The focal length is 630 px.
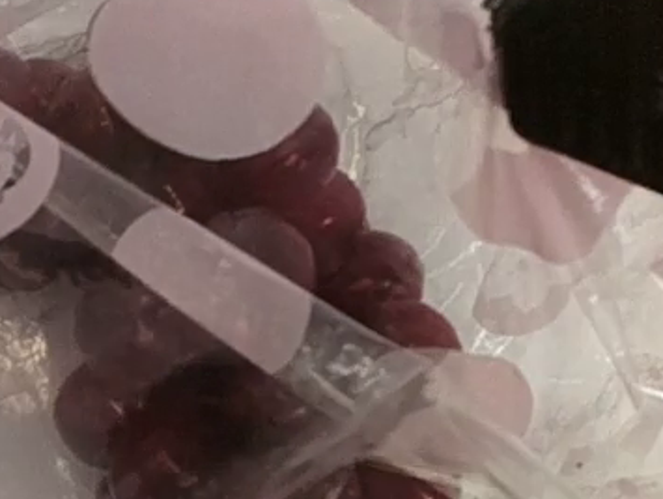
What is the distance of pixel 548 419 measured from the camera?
187 millimetres

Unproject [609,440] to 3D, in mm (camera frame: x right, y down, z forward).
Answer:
(98, 66, 200)

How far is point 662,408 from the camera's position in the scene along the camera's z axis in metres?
0.22

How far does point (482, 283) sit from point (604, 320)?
6.1 cm

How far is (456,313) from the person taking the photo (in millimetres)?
183

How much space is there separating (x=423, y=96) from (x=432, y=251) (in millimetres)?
55

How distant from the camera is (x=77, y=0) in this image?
155 millimetres

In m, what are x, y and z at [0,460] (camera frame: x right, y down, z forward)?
(-0.071, 0.043, 0.117)

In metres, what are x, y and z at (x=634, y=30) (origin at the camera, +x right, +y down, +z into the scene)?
(0.027, -0.021, 0.051)

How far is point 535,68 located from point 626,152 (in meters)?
0.01

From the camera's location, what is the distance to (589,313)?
8.42 inches

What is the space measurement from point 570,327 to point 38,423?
169 mm

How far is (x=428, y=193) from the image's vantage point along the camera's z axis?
19.4 centimetres

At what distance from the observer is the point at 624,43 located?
0.05 meters

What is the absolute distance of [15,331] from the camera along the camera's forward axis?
12.7 cm

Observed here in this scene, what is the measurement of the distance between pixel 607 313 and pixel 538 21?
19.1 centimetres

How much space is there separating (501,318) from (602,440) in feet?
0.20

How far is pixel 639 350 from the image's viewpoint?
0.22 metres
